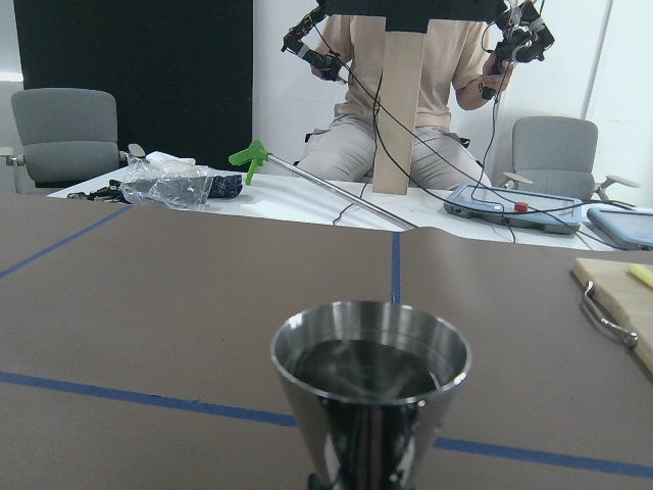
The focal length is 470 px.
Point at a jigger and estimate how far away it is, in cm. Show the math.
Pixel: (368, 431)
Edges: (286, 395), (452, 395)
Size in the image = 452 - 286 = 166 px
True size ≈ 6.7 cm
Distance from the camera = focal length * true size / size in the image = 470 * 6.7 / 166 = 19.0 cm
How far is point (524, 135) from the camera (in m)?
2.26
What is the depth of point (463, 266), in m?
0.57
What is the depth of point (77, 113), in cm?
223.5
